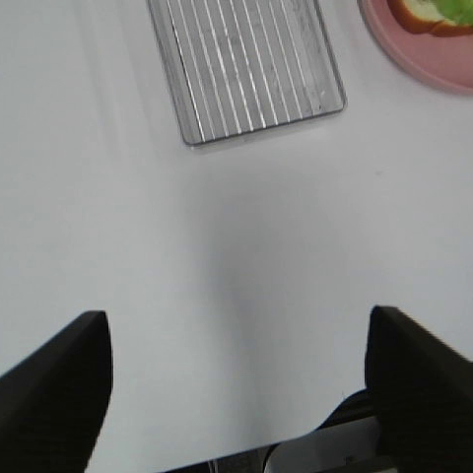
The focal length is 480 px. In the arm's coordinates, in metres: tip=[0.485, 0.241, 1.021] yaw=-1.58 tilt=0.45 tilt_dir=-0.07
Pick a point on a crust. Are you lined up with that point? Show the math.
Crust: pixel (415, 25)
Going straight down, the gripper lands at: (219, 280)
Error right in the image ≈ 0.164 m
Error up in the image ≈ 0.222 m
Image right, in the arm's axes = (cos(yaw), sin(yaw)) = (cos(-1.58), sin(-1.58)) = (-0.009, -1.000)
Image up, in the arm's axes = (-sin(yaw), cos(yaw)) = (1.000, -0.009)
Move = error right × image right + error up × image up = 0.164 × (-0.009, -1.000) + 0.222 × (1.000, -0.009) = (0.221, -0.166) m
New position = tip + move = (0.485, 0.241) + (0.221, -0.166) = (0.706, 0.075) m
Distance to move = √(0.221² + (-0.166)²) = 0.276 m
Lined up (within 0.02 m)? 0.276 ≥ 0.02, so no
